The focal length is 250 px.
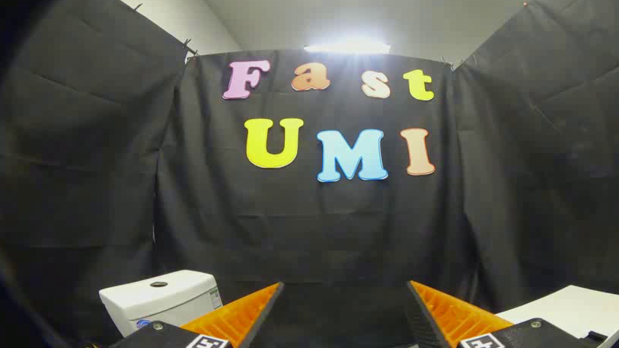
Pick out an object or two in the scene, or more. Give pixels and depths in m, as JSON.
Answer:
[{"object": "white cistern", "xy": [160, 301], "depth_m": 0.387}]

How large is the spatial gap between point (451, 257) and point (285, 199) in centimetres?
88.3

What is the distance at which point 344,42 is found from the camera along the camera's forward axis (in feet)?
10.040

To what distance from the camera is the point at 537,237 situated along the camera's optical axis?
60.4 cm

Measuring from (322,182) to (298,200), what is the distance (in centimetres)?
15.4

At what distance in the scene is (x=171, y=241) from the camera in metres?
1.118

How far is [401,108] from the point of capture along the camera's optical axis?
135.8 centimetres

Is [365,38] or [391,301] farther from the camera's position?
[365,38]

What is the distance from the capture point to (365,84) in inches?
56.90

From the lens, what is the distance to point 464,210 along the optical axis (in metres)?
0.991

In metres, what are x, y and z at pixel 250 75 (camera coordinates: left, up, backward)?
(0.416, 0.751, -1.525)

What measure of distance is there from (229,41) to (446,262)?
12.715 feet

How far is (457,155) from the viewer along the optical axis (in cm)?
117.0

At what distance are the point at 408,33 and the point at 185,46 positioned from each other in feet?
8.804

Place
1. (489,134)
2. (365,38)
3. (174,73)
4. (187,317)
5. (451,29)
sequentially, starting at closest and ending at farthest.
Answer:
1. (187,317)
2. (489,134)
3. (174,73)
4. (451,29)
5. (365,38)

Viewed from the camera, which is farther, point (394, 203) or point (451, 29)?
point (451, 29)

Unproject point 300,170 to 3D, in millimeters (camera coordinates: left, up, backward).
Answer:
(47, 18, -1253)

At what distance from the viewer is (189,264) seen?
1.105 metres
